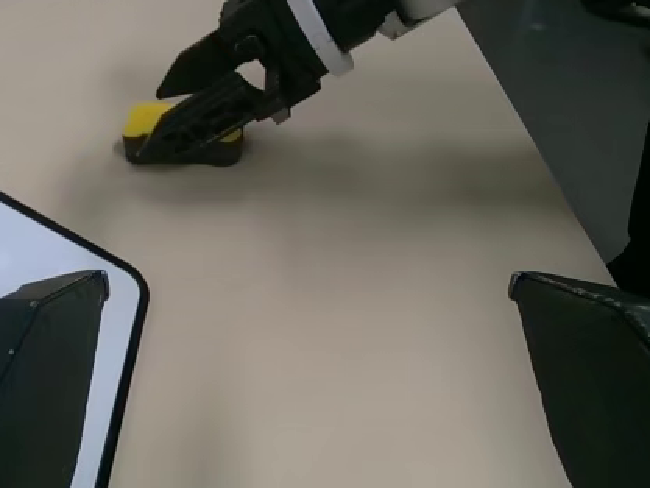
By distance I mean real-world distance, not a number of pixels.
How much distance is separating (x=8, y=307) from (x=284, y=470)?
172mm

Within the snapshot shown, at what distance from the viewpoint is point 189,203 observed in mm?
320

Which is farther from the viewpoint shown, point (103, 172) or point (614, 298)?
point (103, 172)

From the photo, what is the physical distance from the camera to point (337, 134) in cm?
37.9

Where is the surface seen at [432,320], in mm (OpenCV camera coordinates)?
(47, 34, 283)

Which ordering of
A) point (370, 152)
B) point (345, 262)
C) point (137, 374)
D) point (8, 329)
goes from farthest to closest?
point (370, 152) → point (345, 262) → point (137, 374) → point (8, 329)

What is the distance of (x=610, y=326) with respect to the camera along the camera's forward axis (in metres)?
0.079

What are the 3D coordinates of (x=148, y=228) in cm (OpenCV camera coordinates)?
(-8.9, -0.8, 30.4)

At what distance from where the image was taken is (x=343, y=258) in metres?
0.304

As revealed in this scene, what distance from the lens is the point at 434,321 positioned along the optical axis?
282mm

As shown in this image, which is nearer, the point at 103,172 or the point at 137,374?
the point at 137,374

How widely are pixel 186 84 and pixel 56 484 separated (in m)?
0.307

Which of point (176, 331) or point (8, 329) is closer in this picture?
point (8, 329)

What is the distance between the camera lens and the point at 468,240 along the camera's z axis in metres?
0.322

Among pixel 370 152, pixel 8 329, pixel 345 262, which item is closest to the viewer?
pixel 8 329

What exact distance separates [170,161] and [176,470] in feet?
0.611

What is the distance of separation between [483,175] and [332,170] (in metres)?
0.087

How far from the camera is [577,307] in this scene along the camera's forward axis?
0.087 m

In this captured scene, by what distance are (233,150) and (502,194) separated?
0.151 m

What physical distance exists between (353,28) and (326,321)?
147 mm

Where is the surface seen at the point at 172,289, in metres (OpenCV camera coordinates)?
(-0.069, 0.021, 0.275)

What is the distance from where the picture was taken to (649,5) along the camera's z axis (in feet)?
0.981

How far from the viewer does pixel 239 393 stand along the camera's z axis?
23.9 cm
